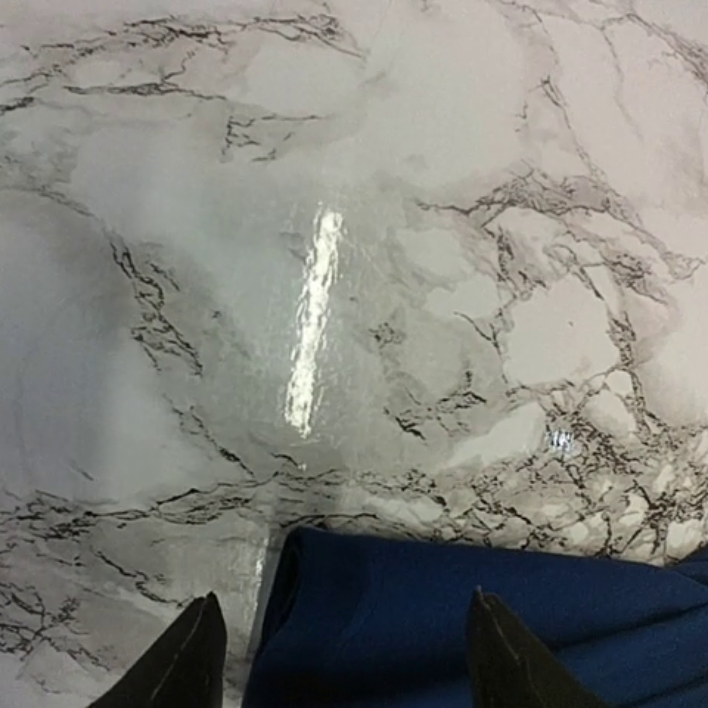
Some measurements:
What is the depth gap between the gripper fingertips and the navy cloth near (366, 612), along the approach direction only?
35 millimetres.
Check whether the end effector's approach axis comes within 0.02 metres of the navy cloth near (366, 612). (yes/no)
No
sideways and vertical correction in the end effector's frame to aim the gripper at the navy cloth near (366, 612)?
Right by 7 millimetres, down by 43 millimetres.
